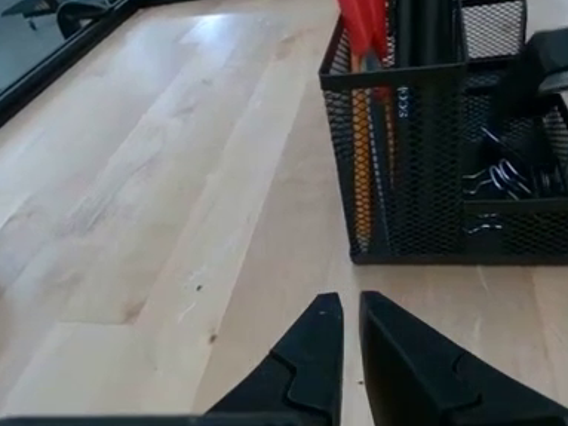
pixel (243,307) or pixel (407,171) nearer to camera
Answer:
Pixel (407,171).
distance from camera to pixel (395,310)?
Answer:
9.2 centimeters, roughly.
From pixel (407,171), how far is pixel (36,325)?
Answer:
~20.4 centimeters
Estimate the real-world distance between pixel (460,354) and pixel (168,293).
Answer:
Estimated: 19.9 centimeters.
